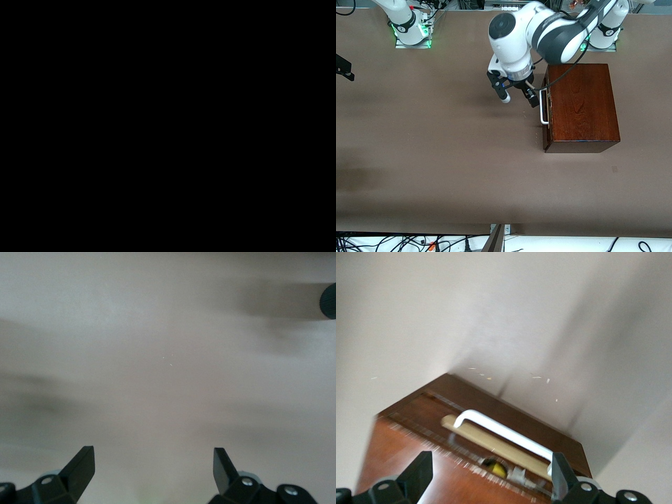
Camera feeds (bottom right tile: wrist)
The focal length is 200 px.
Prompt: In the wrist camera's image, what's the vertical gap between the yellow block at (499, 469) and the gripper's pointing direction? No need to be exact.
Response: down by 3 inches

Prompt: Gripper pointing at the white bar handle at (504, 431) with under 0.5 inches of offset from its axis?
Response: no

